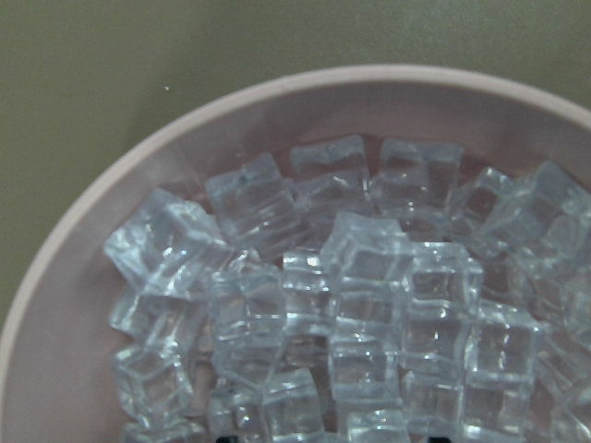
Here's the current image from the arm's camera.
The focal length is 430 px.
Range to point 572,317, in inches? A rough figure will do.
5 in.
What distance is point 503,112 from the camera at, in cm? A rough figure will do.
13 cm, roughly.
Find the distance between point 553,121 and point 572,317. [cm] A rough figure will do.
~6 cm
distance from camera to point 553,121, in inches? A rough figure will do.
That's 5 in.
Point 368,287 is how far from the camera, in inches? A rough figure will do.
Its depth is about 6 in.
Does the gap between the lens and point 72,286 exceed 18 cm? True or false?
False
